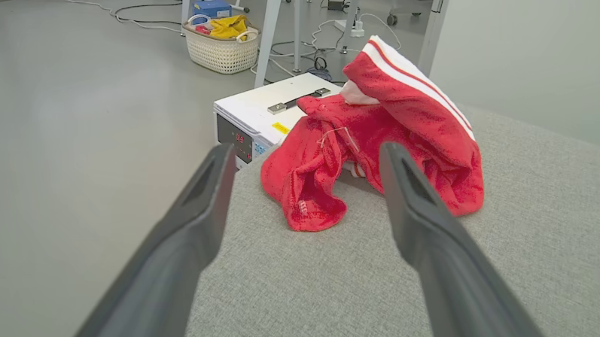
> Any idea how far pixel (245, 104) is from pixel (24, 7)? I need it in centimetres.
around 211.3 cm
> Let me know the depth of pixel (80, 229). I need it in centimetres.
around 79.1 cm
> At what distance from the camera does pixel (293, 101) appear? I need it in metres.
around 0.894 m
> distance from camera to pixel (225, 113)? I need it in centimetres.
around 84.2 cm
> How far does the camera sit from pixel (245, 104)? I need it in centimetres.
around 87.3 cm
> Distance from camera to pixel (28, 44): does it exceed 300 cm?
no
